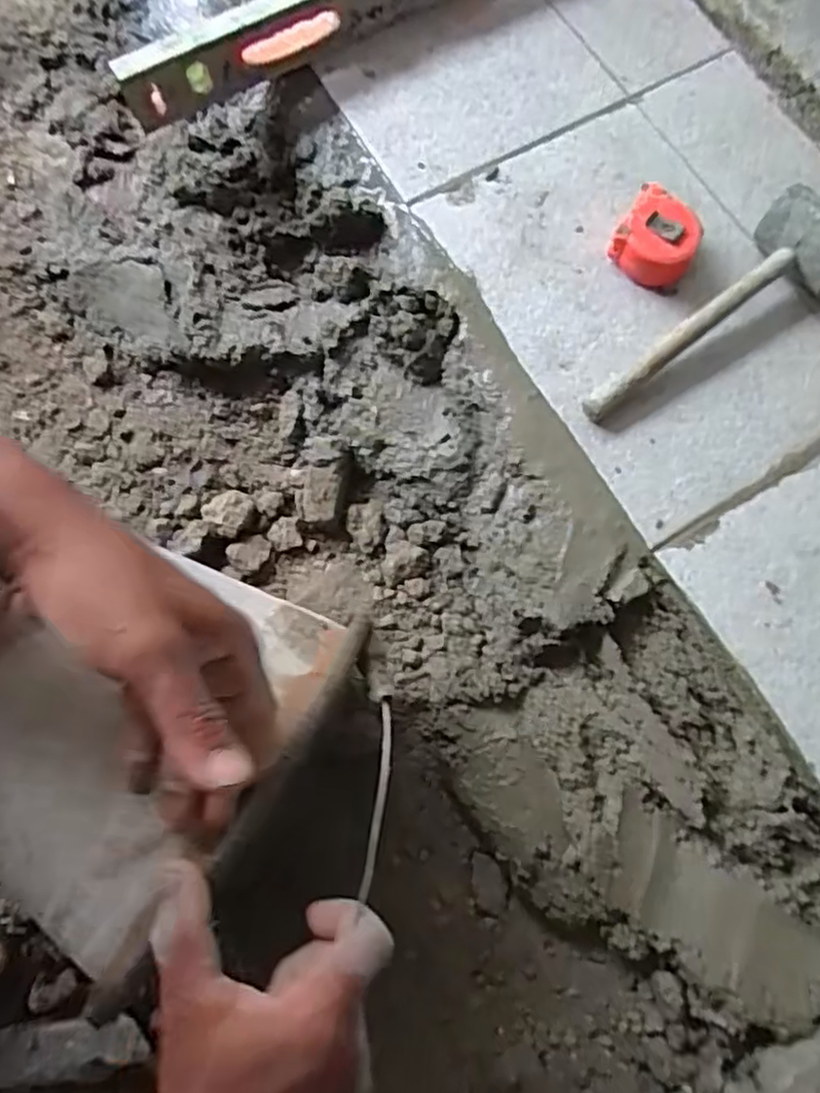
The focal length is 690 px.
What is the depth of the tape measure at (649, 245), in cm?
63.5
